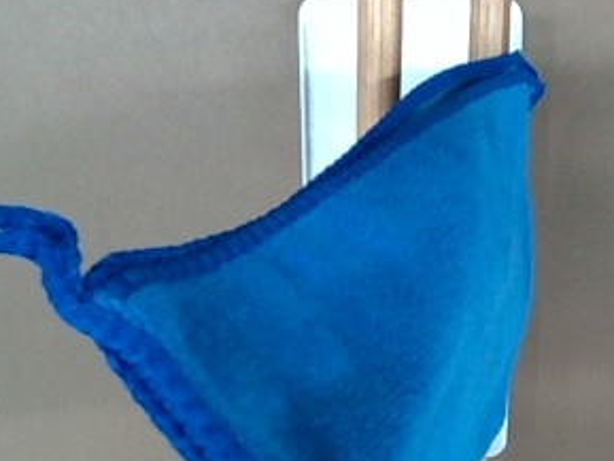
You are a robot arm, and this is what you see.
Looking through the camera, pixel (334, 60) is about 386mm away.
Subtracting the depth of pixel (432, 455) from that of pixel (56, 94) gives 267mm.
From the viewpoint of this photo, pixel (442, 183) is 184mm away.
